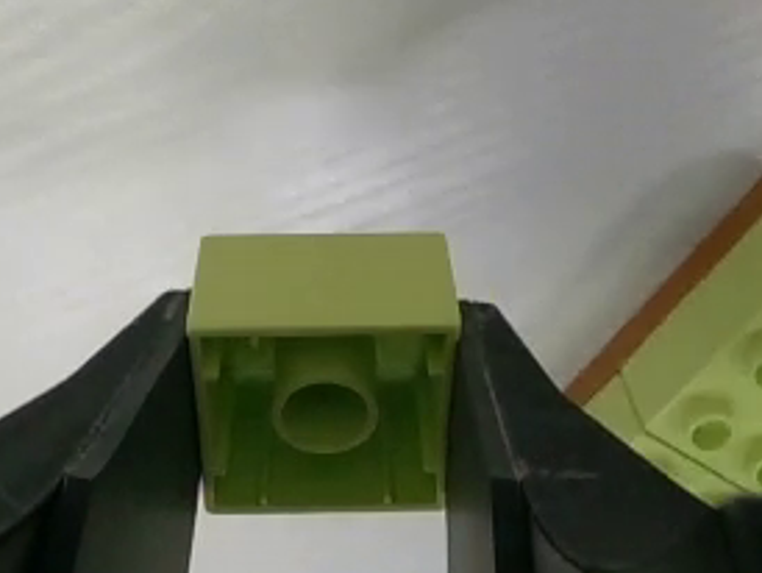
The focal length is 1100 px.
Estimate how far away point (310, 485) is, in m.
0.14
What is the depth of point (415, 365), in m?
0.14
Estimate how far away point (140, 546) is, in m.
0.10
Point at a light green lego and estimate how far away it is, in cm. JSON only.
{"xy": [321, 332], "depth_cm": 13.0}
